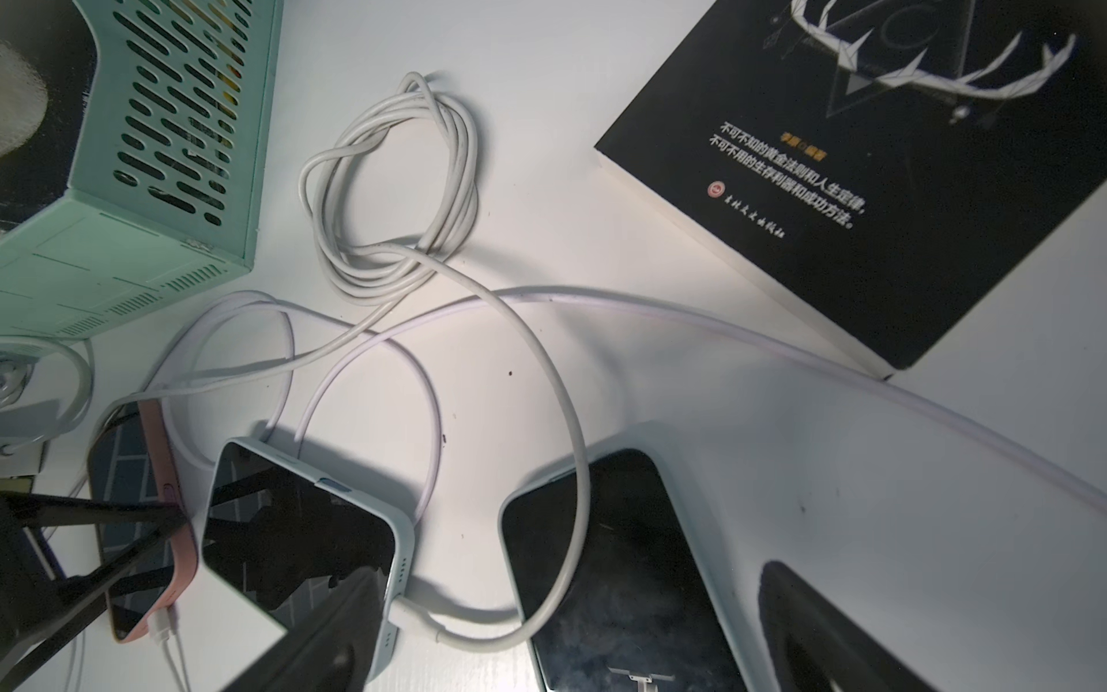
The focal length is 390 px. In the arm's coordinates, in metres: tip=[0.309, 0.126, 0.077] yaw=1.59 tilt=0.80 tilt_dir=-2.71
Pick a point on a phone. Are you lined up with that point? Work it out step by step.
Phone: pixel (294, 529)
Where the gripper would land if lowered vertically: (619, 541)
Error right in the image ~ -0.170 m
Error up in the image ~ -0.005 m (as if seen from straight overhead; perspective puts the point's pixel above the landing spot)
Image right, in the arm's axes = (cos(yaw), sin(yaw)) = (cos(1.59), sin(1.59)) = (-0.019, 1.000)
Image up, in the arm's axes = (-sin(yaw), cos(yaw)) = (-1.000, -0.019)
Move = error right * image right + error up * image up = -0.170 * (-0.019, 1.000) + (-0.005) * (-1.000, -0.019) = (0.008, -0.170) m
Target = tip + move = (0.309, 0.126) + (0.008, -0.170) = (0.317, -0.044) m
Length of the move = sqrt(0.008**2 + (-0.170)**2) = 0.170 m
Lined up (within 0.02 m)? 0.170 >= 0.02, so no
